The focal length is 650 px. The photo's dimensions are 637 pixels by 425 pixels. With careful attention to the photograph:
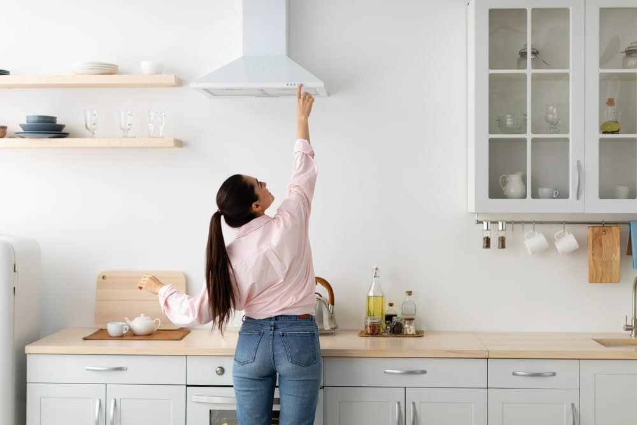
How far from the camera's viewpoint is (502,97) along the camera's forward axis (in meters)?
2.90

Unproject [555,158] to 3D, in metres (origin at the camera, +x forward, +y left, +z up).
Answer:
(2.88, -1.05, 0.24)

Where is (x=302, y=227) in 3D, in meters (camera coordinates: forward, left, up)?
(2.41, 0.06, -0.05)

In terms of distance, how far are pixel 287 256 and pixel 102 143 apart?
1233 millimetres

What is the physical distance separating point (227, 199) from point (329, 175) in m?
0.97

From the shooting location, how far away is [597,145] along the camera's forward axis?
9.36 feet

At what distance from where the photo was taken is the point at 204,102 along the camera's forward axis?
3.21m

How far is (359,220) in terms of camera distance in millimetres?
3180

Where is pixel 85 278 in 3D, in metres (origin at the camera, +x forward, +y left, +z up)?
(3.26, 1.17, -0.33)

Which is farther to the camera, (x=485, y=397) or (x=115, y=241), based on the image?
(x=115, y=241)

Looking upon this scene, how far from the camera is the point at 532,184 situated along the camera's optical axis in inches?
113

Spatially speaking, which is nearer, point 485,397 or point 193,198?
point 485,397

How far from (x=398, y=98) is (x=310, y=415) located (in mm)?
1562

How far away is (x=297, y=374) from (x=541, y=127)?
153 centimetres

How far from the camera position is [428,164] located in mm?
3158

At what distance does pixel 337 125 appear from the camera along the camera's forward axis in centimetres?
316

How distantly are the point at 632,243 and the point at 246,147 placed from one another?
6.13ft

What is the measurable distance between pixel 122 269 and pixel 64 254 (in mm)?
304

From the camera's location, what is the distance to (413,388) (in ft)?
8.78

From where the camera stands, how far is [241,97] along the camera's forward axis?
3178 millimetres
